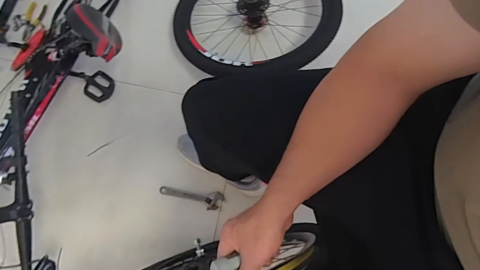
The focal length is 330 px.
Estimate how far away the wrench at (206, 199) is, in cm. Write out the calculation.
Edges: (160, 193), (225, 199)
Real size parallel to the image plane ≈ 18.8 cm
Size in pixels = sqrt((225 - 160)^2 + (199 - 193)^2) = 65 px
Distance = focal length * real size / size in pixels = 330 * 18.8 / 65 = 95.4 cm
